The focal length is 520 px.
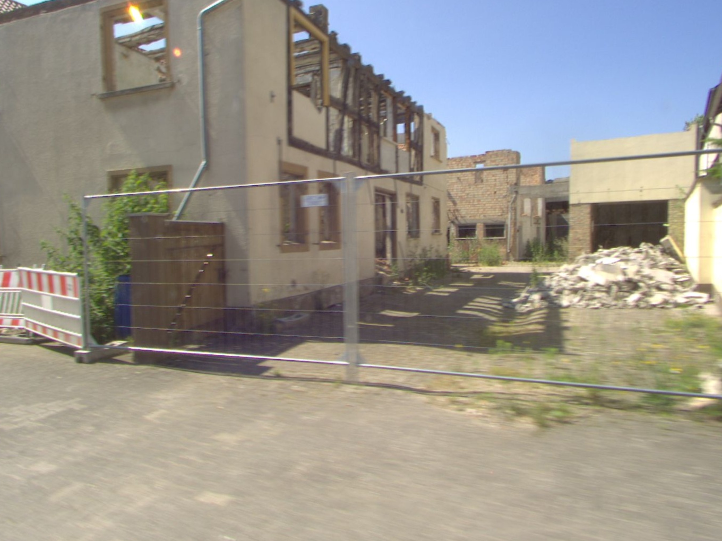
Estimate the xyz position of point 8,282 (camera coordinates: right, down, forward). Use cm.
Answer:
(-584, 20, 832)

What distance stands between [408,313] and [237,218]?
4.15 m

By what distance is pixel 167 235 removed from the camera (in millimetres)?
6205

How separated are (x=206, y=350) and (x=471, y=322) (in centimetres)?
457

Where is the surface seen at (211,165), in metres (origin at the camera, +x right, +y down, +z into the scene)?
(-2.26, -1.52, 7.73)

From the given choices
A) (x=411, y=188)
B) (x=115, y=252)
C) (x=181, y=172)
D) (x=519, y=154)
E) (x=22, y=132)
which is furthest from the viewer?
(x=519, y=154)

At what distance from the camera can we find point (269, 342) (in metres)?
7.38

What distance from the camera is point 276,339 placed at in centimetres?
751

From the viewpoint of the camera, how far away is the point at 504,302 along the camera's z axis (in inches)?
451

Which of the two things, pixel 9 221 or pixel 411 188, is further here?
pixel 411 188

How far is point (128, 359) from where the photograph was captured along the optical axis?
6.43 meters

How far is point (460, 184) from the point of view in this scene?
31.1 meters

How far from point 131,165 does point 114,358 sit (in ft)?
10.8

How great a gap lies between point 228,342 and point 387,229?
7.88 metres

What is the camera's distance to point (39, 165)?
29.5 feet

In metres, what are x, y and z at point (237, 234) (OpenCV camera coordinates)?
(-1.84, -0.52, 7.65)

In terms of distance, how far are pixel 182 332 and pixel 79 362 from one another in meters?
1.26

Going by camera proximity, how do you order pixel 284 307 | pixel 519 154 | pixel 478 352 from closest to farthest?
1. pixel 478 352
2. pixel 284 307
3. pixel 519 154

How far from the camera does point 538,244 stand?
104 feet

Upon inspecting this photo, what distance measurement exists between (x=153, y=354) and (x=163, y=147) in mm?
3527

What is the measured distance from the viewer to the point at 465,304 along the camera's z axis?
446 inches

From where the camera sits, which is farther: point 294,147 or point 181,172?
point 294,147
